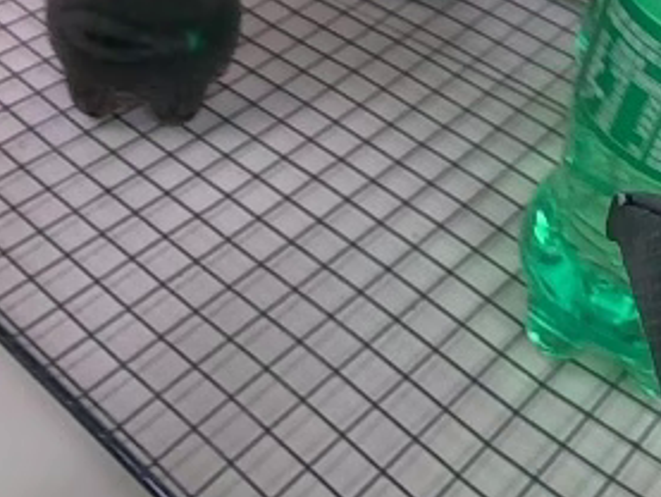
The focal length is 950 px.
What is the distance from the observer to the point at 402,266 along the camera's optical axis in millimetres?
281

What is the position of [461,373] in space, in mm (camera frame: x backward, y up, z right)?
(-259, -33, 34)

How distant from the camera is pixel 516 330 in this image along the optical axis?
272mm

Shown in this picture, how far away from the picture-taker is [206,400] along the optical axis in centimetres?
24.2

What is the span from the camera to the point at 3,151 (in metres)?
0.287

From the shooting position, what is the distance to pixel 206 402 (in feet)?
0.791

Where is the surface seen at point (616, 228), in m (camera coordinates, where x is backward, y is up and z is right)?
(-0.107, 0.002, 0.031)

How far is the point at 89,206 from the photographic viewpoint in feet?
0.911

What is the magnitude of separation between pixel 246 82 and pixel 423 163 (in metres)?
0.068

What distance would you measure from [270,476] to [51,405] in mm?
58

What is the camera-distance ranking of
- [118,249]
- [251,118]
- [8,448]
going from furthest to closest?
[251,118] → [118,249] → [8,448]

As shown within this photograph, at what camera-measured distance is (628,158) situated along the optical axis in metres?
0.207

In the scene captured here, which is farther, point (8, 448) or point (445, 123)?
point (445, 123)

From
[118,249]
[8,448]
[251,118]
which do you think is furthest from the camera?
[251,118]

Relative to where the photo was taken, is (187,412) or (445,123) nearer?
(187,412)

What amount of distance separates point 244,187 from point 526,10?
15.3cm

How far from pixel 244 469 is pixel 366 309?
6.0cm

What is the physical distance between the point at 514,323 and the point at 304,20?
0.147 metres

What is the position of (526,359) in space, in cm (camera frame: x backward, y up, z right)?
(-26.6, -2.9, 5.2)

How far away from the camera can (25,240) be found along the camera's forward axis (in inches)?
10.45

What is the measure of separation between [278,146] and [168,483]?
12.3 cm

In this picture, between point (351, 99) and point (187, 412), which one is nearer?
point (187, 412)

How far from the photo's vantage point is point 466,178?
0.310 m
